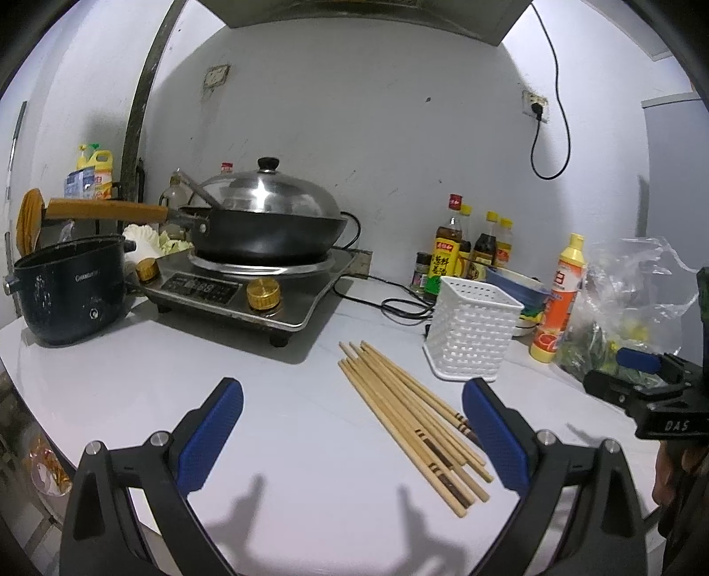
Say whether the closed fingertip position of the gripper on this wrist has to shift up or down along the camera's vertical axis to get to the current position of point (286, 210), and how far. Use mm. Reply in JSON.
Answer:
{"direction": "up", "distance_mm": 171}

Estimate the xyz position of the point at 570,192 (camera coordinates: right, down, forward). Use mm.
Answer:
(671, -334, 580)

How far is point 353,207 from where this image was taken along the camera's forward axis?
2.310ft

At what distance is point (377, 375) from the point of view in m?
0.327

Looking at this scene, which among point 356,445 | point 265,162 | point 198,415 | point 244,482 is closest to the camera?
point 198,415

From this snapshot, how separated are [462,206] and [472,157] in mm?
163

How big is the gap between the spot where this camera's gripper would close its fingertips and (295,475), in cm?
12.4

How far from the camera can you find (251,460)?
0.187 meters

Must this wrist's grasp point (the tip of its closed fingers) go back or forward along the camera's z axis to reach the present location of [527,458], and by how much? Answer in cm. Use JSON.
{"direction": "back", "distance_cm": 7.5}

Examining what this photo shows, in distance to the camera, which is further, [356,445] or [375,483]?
[356,445]

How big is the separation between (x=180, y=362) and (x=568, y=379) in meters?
0.601

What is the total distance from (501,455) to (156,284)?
0.436 metres

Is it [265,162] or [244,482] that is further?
[265,162]

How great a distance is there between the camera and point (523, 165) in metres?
0.588

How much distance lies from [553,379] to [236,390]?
0.472 metres

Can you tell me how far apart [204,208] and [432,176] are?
0.568 m

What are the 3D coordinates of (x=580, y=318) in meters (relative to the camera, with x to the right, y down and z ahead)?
(0.410, 0.029, 0.358)

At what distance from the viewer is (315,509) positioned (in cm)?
15.5

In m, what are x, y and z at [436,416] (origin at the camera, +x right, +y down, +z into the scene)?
(0.092, 0.124, 0.266)

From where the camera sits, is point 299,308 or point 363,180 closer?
point 299,308

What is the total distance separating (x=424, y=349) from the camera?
0.397 metres

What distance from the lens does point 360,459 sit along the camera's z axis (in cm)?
20.8

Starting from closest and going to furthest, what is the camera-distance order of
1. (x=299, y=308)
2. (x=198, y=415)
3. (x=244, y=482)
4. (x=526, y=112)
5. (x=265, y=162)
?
(x=198, y=415)
(x=244, y=482)
(x=299, y=308)
(x=265, y=162)
(x=526, y=112)

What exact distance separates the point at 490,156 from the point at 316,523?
0.829 metres

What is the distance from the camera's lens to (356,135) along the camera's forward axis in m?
0.637

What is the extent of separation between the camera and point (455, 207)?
0.564 m

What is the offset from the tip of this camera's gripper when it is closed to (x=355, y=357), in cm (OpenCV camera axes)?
(0.7, 4.1, 23.5)
